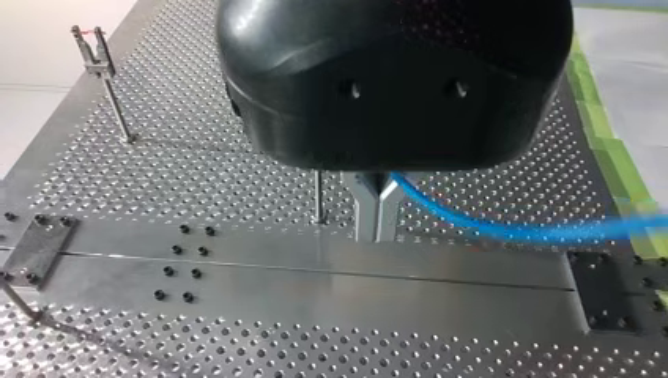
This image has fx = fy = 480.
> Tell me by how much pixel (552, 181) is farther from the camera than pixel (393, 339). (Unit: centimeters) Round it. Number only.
15
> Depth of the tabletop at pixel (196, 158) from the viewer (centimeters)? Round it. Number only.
66
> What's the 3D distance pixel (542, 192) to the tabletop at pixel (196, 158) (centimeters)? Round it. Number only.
46
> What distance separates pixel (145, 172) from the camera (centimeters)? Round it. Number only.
64
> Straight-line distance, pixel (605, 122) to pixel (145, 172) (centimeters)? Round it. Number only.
67
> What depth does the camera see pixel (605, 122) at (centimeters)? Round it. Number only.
73
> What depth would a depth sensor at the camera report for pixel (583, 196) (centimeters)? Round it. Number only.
62
